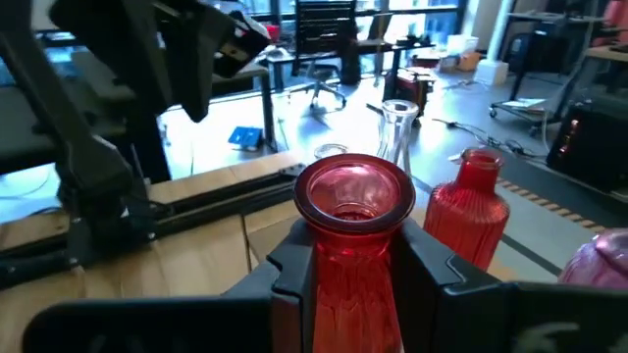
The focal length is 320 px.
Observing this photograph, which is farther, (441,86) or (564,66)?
(441,86)

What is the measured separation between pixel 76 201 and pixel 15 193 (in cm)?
203.5

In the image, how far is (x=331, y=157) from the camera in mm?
107

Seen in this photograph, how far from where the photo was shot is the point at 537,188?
2.187 meters

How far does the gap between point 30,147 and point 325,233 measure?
0.889m

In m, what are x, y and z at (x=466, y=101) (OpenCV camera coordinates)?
(1.690, -0.862, 3.654)

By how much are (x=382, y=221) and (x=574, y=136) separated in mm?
2876

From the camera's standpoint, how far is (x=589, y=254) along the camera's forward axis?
19.5 cm

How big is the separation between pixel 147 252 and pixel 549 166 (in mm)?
2869

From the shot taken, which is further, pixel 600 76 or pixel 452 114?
pixel 452 114

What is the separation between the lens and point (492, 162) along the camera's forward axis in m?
0.229

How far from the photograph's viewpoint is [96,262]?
19.39 inches

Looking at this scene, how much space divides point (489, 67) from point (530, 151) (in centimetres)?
195.6

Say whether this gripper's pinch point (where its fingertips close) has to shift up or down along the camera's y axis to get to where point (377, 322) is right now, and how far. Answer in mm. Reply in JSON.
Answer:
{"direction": "down", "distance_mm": 30}

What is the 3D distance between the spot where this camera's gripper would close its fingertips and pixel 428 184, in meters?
2.221

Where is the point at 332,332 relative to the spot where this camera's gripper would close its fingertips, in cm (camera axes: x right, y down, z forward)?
(-0.6, 3.6, 0.1)

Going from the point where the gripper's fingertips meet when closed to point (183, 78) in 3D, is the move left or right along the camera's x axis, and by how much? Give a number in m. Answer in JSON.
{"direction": "left", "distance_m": 0.096}

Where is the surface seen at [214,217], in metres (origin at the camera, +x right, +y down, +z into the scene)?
(-0.194, 0.076, 0.584)

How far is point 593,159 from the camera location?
7.302 ft

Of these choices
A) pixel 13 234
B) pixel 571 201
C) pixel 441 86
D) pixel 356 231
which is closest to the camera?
pixel 356 231

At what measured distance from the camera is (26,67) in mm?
383

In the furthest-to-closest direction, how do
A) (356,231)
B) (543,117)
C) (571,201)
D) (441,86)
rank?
(441,86) > (543,117) > (571,201) > (356,231)

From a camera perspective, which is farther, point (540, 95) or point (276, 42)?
point (540, 95)

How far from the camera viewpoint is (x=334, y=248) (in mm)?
92

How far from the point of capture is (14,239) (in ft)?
1.746

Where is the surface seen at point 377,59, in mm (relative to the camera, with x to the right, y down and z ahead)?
(671, -1371, 3721)

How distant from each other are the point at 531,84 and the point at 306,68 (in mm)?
2667
